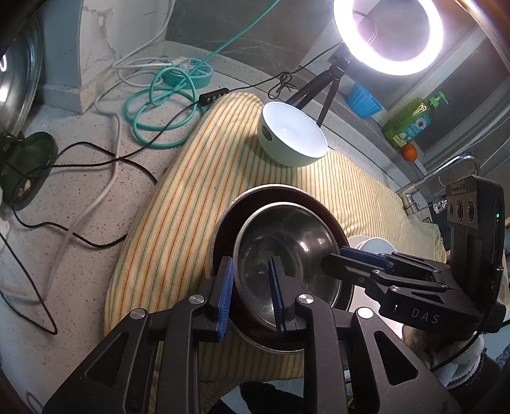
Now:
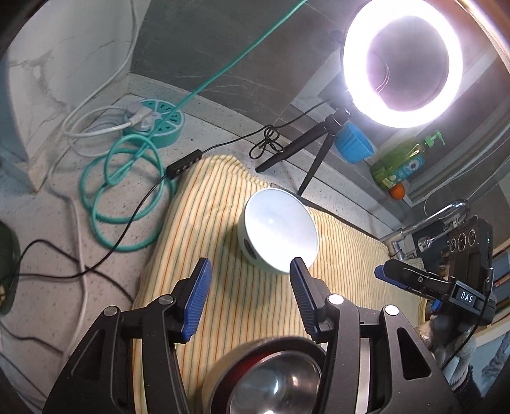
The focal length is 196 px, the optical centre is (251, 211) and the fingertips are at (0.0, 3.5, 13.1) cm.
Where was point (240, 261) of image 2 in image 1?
[259, 158]
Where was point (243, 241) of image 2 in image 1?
[261, 131]
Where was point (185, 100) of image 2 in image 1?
[213, 57]
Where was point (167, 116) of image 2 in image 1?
[199, 67]
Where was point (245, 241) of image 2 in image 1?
[263, 127]
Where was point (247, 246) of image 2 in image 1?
[265, 130]
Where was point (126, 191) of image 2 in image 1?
[163, 112]
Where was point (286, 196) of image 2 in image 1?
[297, 113]
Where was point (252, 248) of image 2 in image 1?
[268, 130]
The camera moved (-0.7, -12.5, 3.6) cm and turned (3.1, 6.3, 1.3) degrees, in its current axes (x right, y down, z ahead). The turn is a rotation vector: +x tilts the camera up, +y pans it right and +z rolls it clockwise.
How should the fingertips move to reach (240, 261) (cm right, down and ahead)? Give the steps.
In image 1: (259, 158)
Lens distortion: small
Corrected for the turn = (259, 158) rotated by (-3.1, -6.3, -1.3) degrees = (236, 169)
Shift in y = 169 - 261 = -92 px
Pixels from centre = 169 - 211 = -42 px
Depth = (focal length * move down - pixels from centre * move ahead) / shift = (196 * (-12.5) - (-42) * 3.6) / (-92) = (-2450 - (-151.2)) / (-92) = -2298.8 / (-92) = 25.0 cm
Right of the camera ≈ -1.4 cm
Down from the camera ≈ 6.6 cm
Offset = (right, down, depth) - fingertips = (-1.4, 6.6, 25.0) - (0.0, 3.5, 13.1) = (-1.4, 3.1, 11.9) cm
Would the fingertips close on that exact spot? no
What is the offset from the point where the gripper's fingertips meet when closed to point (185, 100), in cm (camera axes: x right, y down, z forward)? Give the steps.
In image 1: (213, 57)
Lens distortion: too large to triangulate
Depth ≈ 25.8 cm
Right of the camera ≈ -10.2 cm
Down from the camera ≈ -17.2 cm
Offset = (right, down, depth) - fingertips = (-10.2, -17.2, 25.8) - (0.0, 3.5, 13.1) = (-10.2, -20.7, 12.7) cm
Would the fingertips close on that exact spot? no
